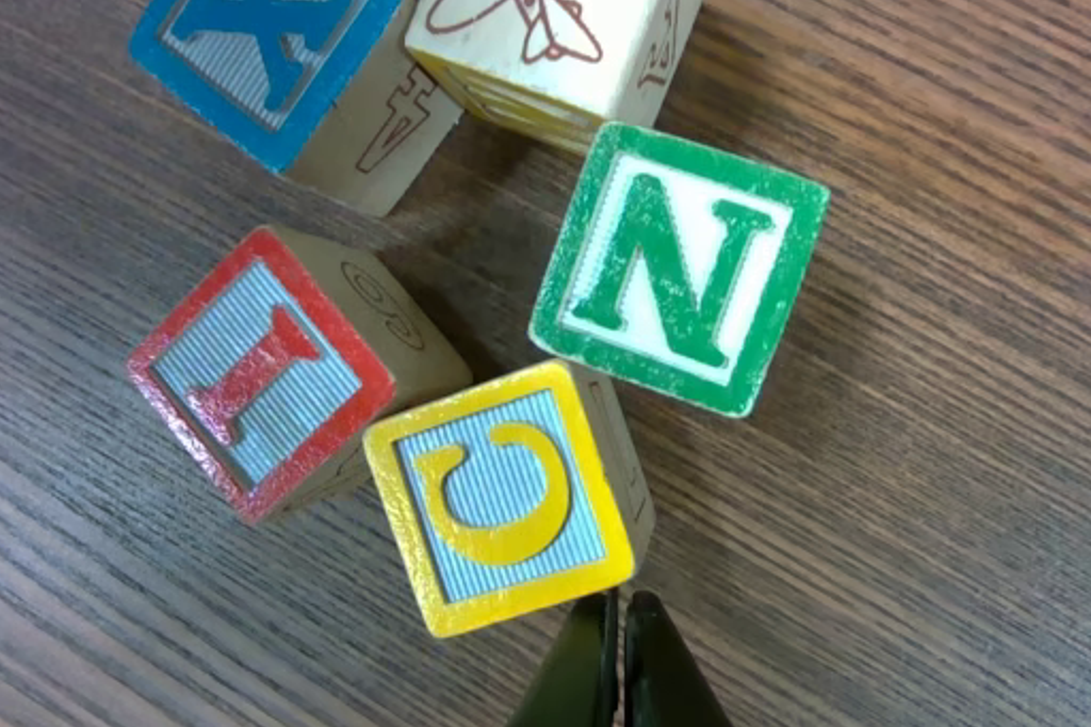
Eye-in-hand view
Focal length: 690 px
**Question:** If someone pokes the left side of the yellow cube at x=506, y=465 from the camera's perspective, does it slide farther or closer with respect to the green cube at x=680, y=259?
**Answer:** Closer

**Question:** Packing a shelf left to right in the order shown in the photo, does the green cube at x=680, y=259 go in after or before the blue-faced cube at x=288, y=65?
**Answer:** After

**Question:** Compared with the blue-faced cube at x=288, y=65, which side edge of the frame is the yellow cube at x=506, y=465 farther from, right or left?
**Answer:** Left

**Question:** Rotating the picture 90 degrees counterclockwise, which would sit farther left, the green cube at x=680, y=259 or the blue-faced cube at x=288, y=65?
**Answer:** The blue-faced cube

